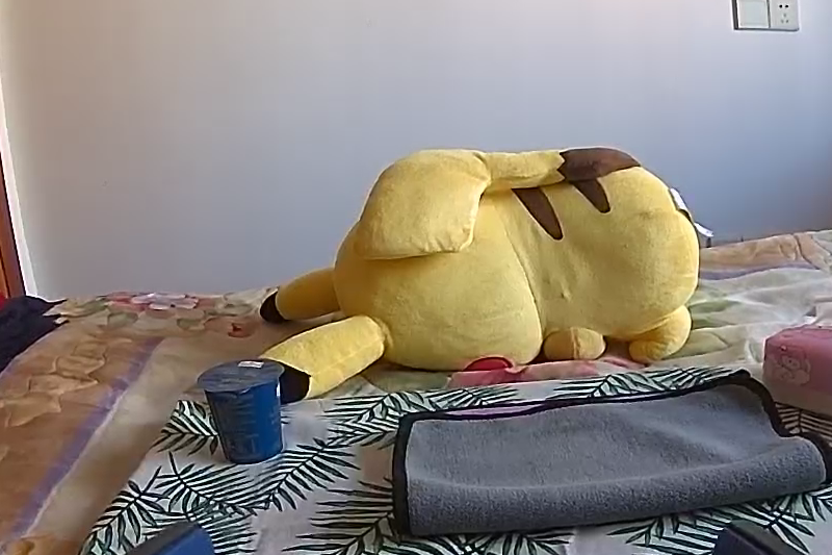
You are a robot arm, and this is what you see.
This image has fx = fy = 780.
### In terms of the image's left and right, which way does the blue cup go to reach the grey towel near (586, 461)? Answer in JSON.
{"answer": "right"}

### Would a person carrying the yellow plush toy over to the blue cup have to move it toward the right or the left side of the photo? Answer in JSON.
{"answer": "left"}

### Quick check: is the blue cup less than 2.6 centimetres wide? Answer in JSON.
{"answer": false}

### To head to the yellow plush toy, should the grey towel near (586, 461) move down or up in the image? Answer in JSON.
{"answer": "up"}

### If the robot picked up the blue cup, which way would it have to carry it in the image to reach the yellow plush toy, down or up? Answer in JSON.
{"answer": "up"}

